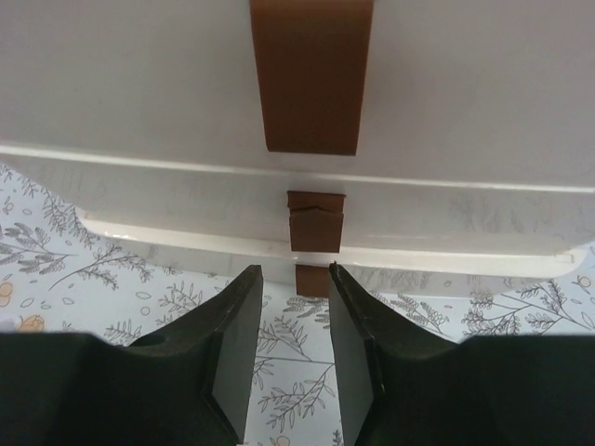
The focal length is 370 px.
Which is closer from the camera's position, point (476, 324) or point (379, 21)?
point (379, 21)

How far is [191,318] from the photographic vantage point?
3.53 inches

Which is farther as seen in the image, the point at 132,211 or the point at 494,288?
the point at 494,288

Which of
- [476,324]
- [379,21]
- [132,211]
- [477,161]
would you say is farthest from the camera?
[476,324]

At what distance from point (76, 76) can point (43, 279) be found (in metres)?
0.238

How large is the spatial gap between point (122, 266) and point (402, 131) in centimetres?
24.1

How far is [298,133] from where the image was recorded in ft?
0.250

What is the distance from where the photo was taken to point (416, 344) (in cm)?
7.1

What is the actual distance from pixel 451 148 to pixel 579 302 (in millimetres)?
221

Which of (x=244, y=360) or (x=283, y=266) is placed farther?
(x=283, y=266)

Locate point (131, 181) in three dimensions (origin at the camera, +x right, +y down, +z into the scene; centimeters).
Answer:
(-6.2, -1.7, 13.5)

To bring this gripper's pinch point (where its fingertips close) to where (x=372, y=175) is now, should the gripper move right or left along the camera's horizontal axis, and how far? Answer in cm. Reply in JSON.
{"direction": "right", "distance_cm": 2.4}

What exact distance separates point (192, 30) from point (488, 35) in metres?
0.055

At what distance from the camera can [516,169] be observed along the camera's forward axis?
0.102 m

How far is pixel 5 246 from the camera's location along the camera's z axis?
0.278 metres

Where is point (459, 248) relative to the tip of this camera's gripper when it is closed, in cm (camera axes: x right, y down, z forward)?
(7.8, -0.9, 2.3)

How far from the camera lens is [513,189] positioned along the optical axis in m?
0.111

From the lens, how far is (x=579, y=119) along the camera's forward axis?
0.082 m

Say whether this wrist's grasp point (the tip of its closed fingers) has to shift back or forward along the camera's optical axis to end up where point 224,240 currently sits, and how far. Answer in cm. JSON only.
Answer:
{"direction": "forward", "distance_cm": 4.0}

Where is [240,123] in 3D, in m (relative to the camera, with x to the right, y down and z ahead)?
(-0.015, -0.027, 0.095)

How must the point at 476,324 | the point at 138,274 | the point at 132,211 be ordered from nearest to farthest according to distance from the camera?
the point at 132,211 < the point at 476,324 < the point at 138,274

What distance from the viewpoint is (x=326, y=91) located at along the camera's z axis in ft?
0.220

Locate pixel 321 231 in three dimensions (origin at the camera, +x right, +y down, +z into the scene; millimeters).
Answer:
(9, 2, 138)

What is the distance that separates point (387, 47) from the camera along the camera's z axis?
2.73 inches

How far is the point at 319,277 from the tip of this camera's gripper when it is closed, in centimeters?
5.4

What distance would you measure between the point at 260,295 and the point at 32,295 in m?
0.222

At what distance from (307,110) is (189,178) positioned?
0.068m
